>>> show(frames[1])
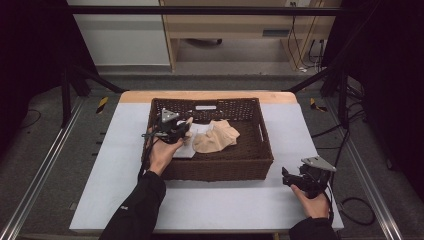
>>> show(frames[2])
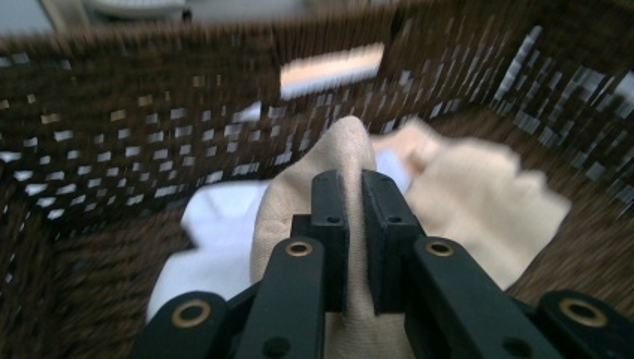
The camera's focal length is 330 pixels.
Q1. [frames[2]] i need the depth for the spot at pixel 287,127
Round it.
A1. Depth: 0.22 m.

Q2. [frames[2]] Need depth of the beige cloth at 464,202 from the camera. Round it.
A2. Depth: 0.20 m.

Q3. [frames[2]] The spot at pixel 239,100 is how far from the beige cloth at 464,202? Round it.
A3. About 0.15 m.

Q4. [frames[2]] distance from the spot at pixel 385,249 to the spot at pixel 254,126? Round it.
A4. It's about 0.14 m.

